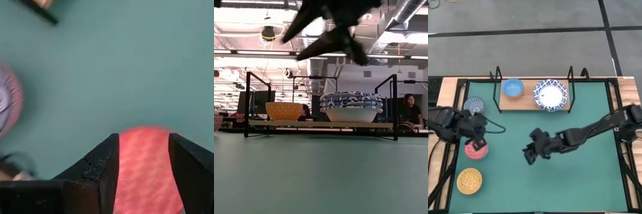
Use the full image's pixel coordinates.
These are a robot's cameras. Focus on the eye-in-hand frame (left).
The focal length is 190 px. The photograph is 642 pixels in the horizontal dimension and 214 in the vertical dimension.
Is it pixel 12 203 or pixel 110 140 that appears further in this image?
pixel 110 140

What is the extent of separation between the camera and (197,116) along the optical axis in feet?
0.904

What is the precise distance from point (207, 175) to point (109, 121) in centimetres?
22.9

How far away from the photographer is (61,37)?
29.1cm

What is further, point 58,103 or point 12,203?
point 58,103

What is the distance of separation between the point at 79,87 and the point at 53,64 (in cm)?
5.2

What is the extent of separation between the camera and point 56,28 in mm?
291

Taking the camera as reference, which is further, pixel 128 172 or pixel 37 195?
pixel 128 172

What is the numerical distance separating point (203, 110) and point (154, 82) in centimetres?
8.5

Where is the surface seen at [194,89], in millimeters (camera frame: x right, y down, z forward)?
(130, -26, 274)

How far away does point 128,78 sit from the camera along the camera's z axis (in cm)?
28.3

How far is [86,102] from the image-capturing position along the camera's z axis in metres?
0.290

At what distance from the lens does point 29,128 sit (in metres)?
0.300

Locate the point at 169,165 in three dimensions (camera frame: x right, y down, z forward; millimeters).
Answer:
(81, 75, 240)

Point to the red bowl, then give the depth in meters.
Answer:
[144,169], 0.242 meters

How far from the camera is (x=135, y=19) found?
279mm

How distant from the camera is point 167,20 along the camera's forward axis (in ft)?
0.901

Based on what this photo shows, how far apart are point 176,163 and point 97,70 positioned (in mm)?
219
